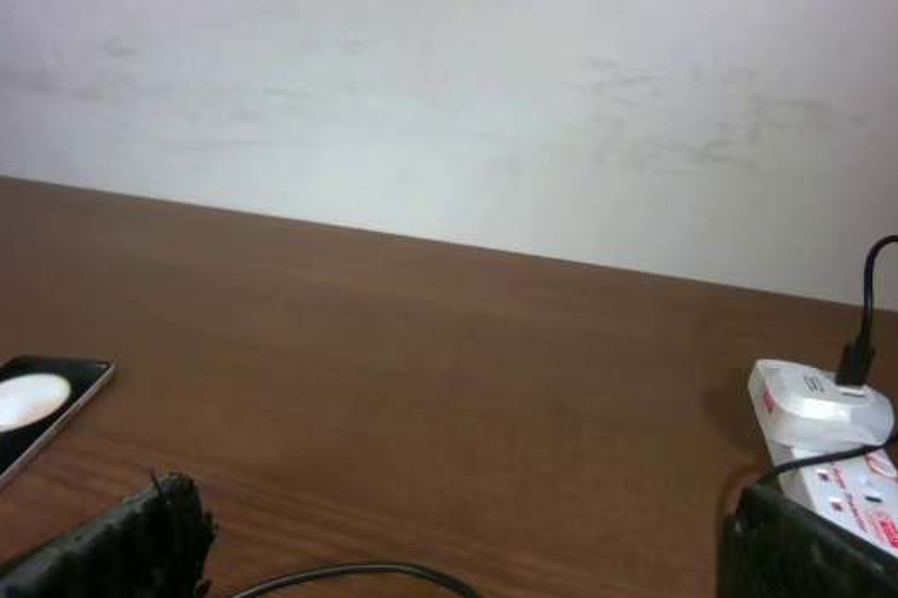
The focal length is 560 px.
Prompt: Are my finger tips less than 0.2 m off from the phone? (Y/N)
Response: N

